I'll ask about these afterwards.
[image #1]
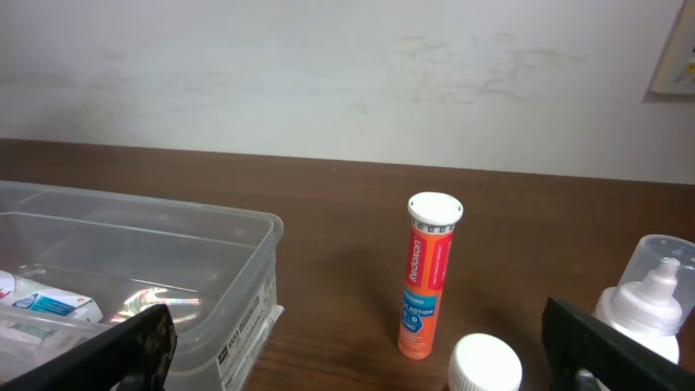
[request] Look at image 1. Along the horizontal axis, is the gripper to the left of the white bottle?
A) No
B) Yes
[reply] B) Yes
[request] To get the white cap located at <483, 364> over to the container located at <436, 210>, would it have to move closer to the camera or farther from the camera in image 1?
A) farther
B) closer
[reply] A) farther
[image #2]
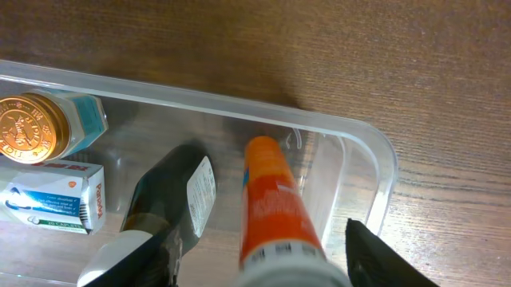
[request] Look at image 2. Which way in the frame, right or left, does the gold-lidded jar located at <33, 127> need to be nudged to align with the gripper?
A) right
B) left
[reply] A) right
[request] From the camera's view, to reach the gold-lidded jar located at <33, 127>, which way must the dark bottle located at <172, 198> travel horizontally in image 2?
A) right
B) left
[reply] B) left
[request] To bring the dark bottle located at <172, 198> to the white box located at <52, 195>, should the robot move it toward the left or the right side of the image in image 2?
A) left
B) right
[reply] A) left
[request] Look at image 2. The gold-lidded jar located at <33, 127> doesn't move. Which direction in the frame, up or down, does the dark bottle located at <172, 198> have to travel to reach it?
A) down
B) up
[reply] B) up
